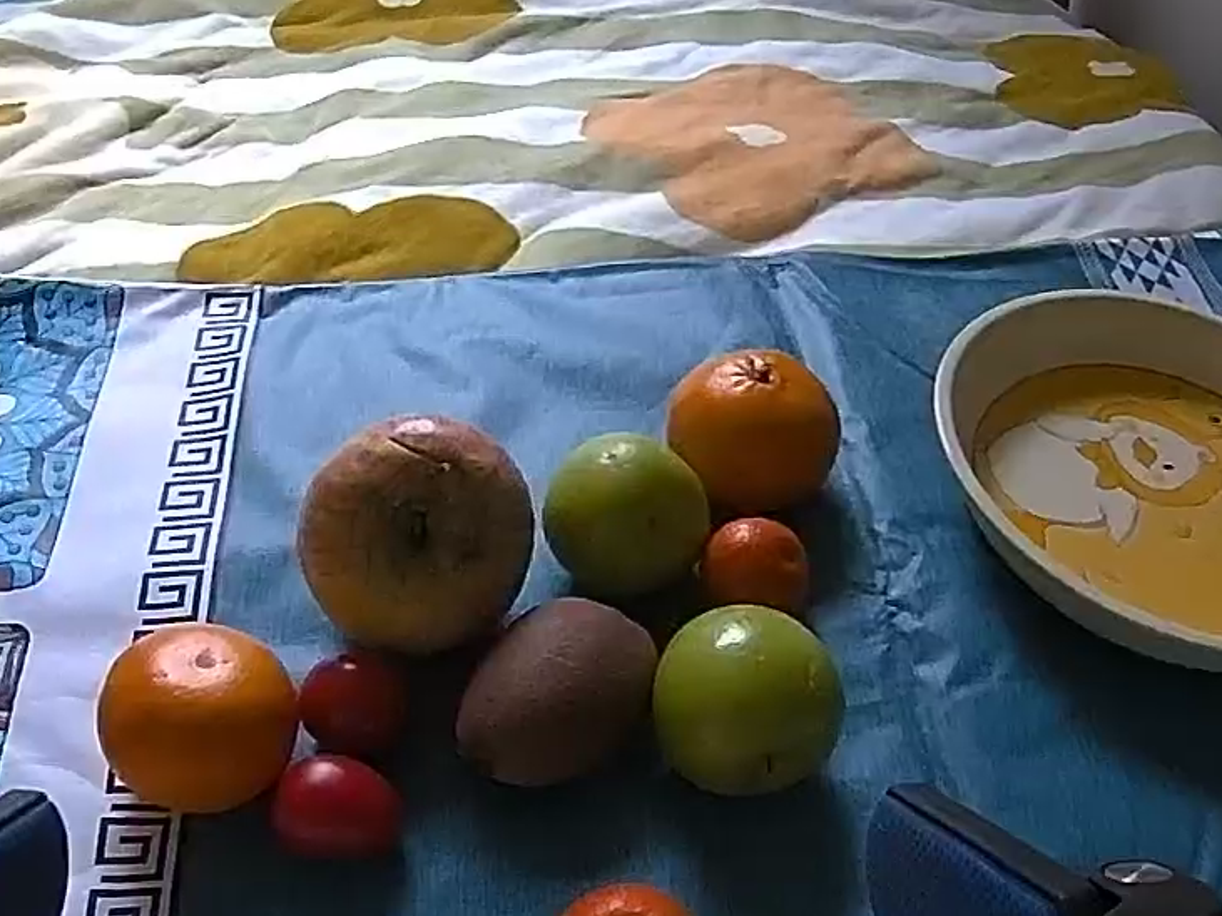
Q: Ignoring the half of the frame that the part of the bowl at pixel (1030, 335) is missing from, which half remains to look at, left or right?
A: right
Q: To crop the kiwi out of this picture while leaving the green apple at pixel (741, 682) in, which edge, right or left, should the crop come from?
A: left
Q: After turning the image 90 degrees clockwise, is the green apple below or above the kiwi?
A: below
